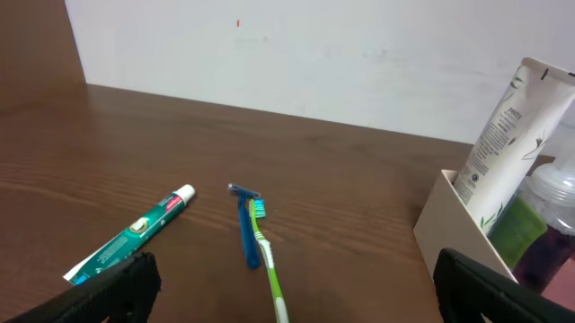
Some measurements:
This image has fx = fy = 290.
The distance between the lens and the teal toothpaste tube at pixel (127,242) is 282 millimetres.
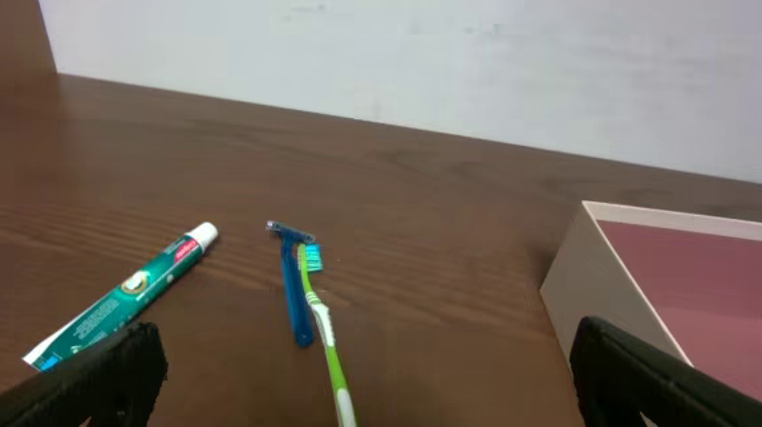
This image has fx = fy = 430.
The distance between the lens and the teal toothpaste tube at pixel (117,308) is 282 millimetres.
